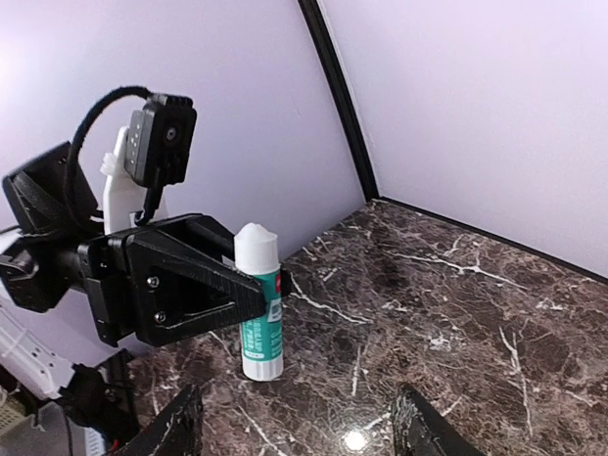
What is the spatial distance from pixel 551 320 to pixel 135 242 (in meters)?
0.511

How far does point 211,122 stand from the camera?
0.621 m

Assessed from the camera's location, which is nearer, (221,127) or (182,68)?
(182,68)

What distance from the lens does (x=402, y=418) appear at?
83 mm

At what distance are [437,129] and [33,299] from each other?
66.1 cm

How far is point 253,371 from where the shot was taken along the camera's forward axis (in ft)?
0.561

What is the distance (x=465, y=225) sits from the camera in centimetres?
62.8

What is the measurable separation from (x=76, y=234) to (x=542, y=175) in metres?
0.604

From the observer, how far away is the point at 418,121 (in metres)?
0.620

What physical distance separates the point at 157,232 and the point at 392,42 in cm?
57.8

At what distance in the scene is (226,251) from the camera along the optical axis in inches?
8.05

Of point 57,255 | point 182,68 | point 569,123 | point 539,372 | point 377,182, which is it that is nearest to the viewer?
point 57,255

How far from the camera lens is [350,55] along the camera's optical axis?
66.6 cm

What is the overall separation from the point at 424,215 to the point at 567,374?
0.449 meters

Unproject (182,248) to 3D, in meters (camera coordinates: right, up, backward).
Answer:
(-0.062, -0.010, -0.163)

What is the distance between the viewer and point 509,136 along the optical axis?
18.23 inches

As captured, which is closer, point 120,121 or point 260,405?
point 260,405

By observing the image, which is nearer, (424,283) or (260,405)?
(260,405)

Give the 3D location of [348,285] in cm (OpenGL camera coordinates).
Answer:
(8.1, -10.5, -60.7)

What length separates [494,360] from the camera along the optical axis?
37.5cm

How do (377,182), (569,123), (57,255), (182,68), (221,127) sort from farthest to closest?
(377,182), (221,127), (182,68), (569,123), (57,255)

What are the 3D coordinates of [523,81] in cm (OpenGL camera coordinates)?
(32.3, 21.5, -38.9)

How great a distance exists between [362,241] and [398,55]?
0.385m
